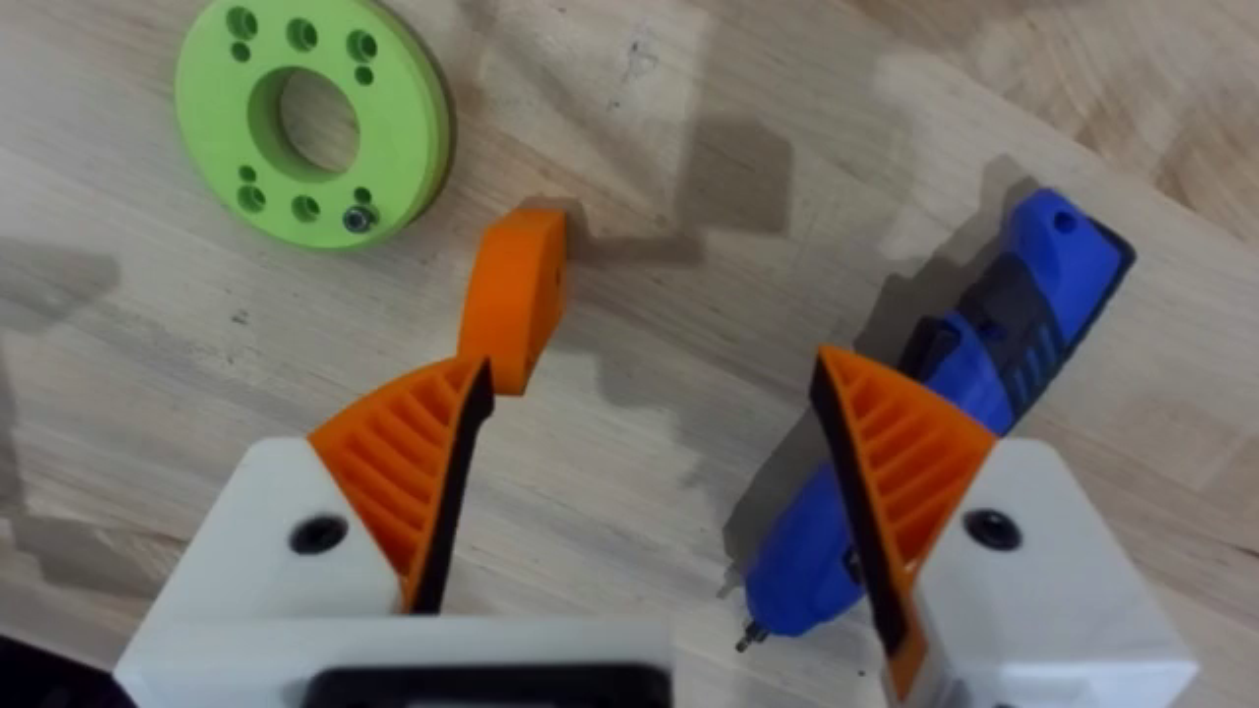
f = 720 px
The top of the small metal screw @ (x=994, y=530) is 20.1 centimeters above the tabletop.
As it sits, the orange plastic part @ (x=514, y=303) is 8.6 centimeters tall.
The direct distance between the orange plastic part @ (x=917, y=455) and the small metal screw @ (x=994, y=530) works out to 1.4 centimeters.
